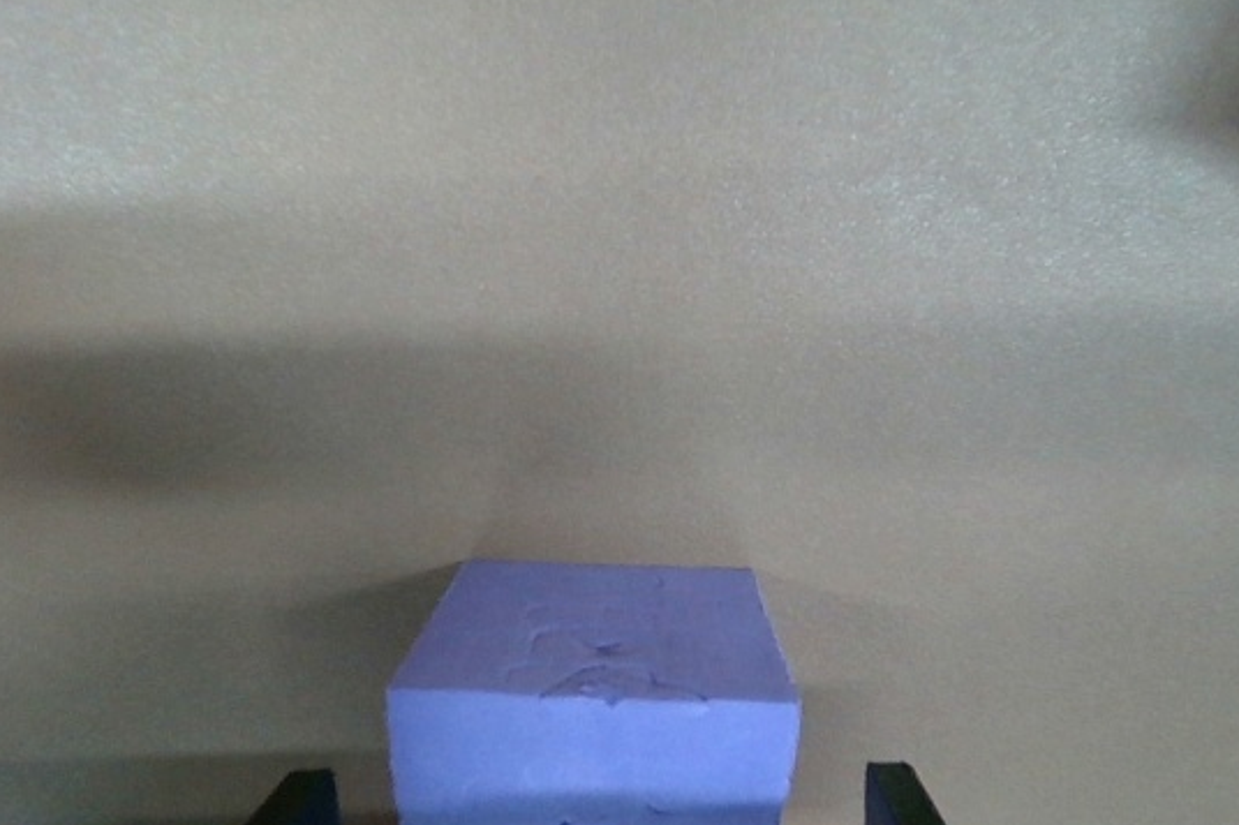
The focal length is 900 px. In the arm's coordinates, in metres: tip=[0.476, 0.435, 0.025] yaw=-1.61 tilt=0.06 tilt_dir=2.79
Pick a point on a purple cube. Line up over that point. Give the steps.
Purple cube: at (592, 789)
Spot straight below the gripper: (603, 781)
Offset right in the picture ~ 0.002 m
Offset up in the picture ~ 0.020 m
Picture right, in the arm's axes = (cos(yaw), sin(yaw)) = (cos(-1.61), sin(-1.61)) = (-0.039, -0.999)
Picture up, in the arm's axes = (-sin(yaw), cos(yaw)) = (0.999, -0.039)
Move = offset right * picture right + offset up * picture up = 0.002 * (-0.039, -0.999) + 0.020 * (0.999, -0.039) = (0.020, -0.003) m
Goal = tip + move = (0.476, 0.435) + (0.020, -0.003) = (0.496, 0.432) m
Length of the move = sqrt(0.020**2 + (-0.003)**2) = 0.02022 m
Lined up before the move (within 0.02 m)? 0.02022 >= 0.02, so no
